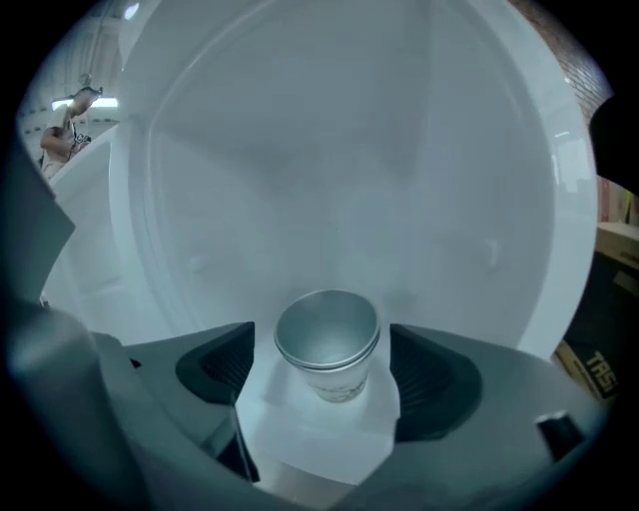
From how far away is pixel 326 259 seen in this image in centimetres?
20.9

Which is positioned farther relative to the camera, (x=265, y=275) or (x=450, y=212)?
(x=265, y=275)

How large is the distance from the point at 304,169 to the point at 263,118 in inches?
3.79

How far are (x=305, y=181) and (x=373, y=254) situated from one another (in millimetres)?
134

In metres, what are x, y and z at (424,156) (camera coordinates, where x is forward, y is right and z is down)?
(0.146, 0.129, -0.122)

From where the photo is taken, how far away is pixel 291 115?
0.507 ft

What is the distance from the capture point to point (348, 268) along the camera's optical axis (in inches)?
8.24

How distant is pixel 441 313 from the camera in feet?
0.611

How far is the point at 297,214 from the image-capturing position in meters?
0.193

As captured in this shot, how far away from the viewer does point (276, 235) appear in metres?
0.202

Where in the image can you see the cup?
[328, 358]

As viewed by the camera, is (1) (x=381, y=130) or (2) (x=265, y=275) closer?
(1) (x=381, y=130)

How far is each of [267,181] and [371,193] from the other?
0.138 m

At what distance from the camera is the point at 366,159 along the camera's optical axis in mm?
167

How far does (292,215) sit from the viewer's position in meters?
0.193

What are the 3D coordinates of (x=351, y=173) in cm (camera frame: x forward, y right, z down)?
(17.6, 3.9, -10.3)

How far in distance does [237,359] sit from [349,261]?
0.569ft

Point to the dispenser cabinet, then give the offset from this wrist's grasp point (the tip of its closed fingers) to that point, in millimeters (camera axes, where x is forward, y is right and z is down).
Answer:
(328, 169), offset (70, 17, -161)
